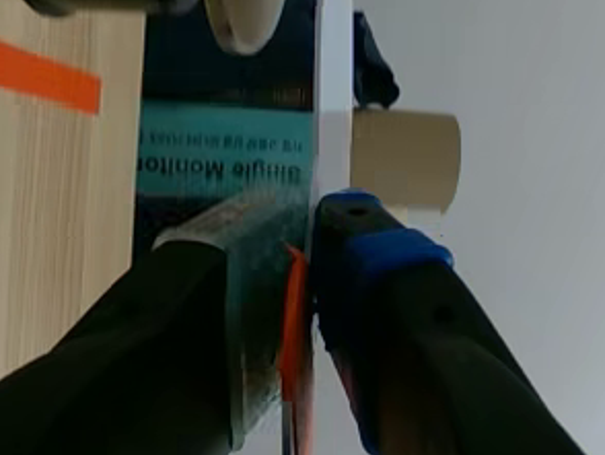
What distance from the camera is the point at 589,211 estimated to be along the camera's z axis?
1.228m

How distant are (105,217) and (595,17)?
0.787m

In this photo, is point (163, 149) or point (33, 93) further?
point (163, 149)

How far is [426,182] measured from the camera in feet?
2.015

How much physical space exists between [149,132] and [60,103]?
17.3 cm

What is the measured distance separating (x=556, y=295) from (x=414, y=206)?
83.1cm

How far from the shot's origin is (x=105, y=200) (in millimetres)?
473

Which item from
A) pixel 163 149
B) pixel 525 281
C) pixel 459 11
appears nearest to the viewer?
pixel 163 149

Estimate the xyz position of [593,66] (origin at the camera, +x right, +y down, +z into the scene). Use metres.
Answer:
(0.400, -0.221, 1.065)

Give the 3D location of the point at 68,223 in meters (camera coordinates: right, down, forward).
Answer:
(-0.118, -0.003, 0.426)

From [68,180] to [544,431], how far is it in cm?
38.1

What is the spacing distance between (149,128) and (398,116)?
190 millimetres

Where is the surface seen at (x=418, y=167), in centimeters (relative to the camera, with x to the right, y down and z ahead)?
(9.0, -4.6, 61.1)

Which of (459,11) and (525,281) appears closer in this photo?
(459,11)

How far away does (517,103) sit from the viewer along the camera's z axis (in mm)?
1124

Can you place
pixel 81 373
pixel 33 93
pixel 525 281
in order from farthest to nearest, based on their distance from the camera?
pixel 525 281 → pixel 33 93 → pixel 81 373

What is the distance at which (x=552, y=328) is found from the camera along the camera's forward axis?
1435 mm

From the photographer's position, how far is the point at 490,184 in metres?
1.228

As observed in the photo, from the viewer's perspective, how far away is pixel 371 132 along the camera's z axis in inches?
24.28

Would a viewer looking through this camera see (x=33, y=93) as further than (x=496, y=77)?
No

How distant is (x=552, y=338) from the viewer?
4.787 ft

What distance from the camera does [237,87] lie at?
1.874ft

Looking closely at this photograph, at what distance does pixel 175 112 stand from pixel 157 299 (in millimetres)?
501
